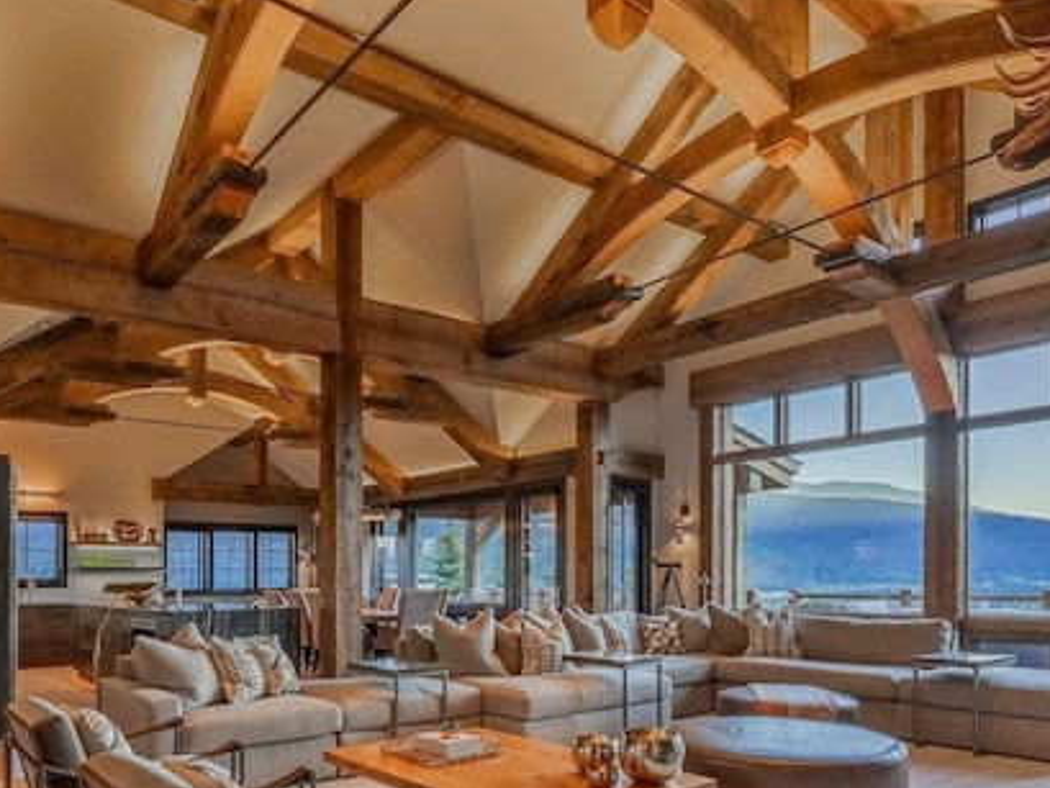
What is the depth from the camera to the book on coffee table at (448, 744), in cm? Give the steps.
Edges: (411, 744), (486, 748)
Real span across the line of sight ≈ 36.7 cm
Apparent span = √((486 - 411)² + (748 - 744)²) = 75 px
Focal length ≈ 930 px
Distance = focal length · real span / apparent span = 930 · 36.7 / 75 = 455.1 cm
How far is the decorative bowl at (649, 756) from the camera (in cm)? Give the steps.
Edges: (620, 754), (686, 754)
Real span across the line of sight ≈ 28.6 cm
Apparent span = 686 - 620 = 66 px
Distance = focal length · real span / apparent span = 930 · 28.6 / 66 = 403.0 cm
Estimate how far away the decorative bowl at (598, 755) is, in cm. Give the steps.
Edges: (571, 753), (618, 753)
Real span across the line of sight ≈ 20.5 cm
Apparent span = 618 - 571 = 47 px
Distance = focal length · real span / apparent span = 930 · 20.5 / 47 = 405.6 cm
